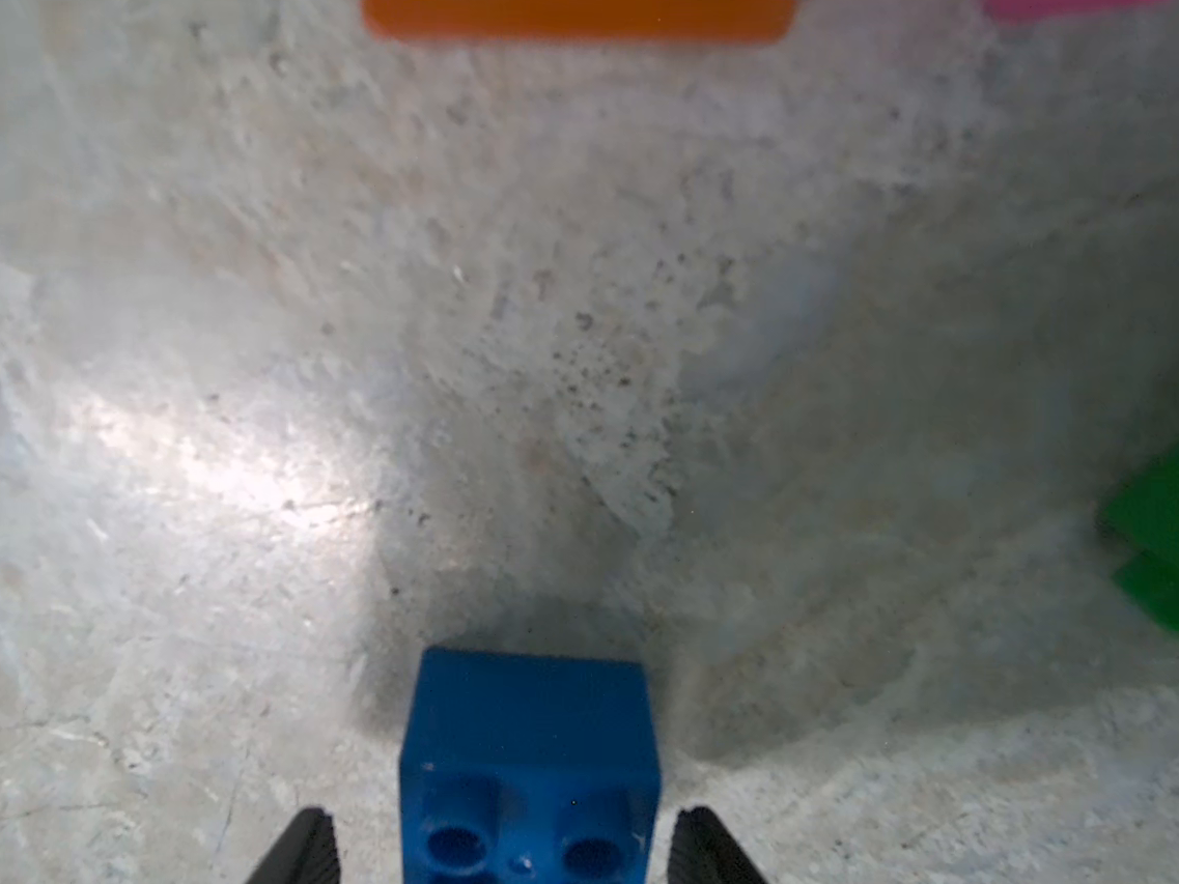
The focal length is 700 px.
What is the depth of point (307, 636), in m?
0.103
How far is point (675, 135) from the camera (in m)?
0.074
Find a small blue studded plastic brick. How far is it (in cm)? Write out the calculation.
Pixel: (528, 752)
Endpoints: (400, 800), (653, 820)
Apparent size = √((653 - 400)² + (820 - 800)²) = 254 px
Actual size ≈ 3.2 cm
Distance from the camera = focal length · actual size / apparent size = 700 · 3.2 / 254 = 8.8 cm
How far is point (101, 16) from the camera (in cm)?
7.1
